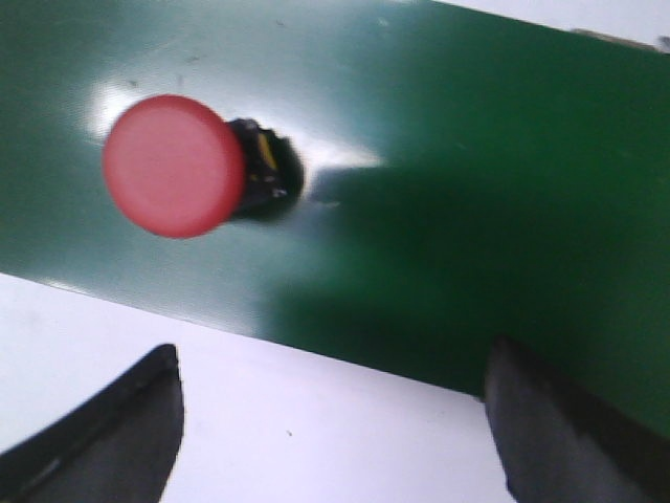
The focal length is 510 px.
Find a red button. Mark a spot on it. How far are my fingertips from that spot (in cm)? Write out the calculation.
Where the fingertips would meet: pixel (341, 379), depth ≈ 11.7 cm
Red button: pixel (173, 159), depth ≈ 12.8 cm
Forward = object depth - fingertip depth = 12.8 - 11.7 = 1.1 cm
Right of the fingertips ≈ -4.2 cm
Down from the fingertips ≈ -5.2 cm
Total distance = √(forward² + right² + down²) = √(1.1² + (-4.2)² + (-5.2)²) = 6.8 cm
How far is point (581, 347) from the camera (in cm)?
20.6
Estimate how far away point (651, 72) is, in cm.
19.4
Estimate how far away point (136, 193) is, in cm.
12.9
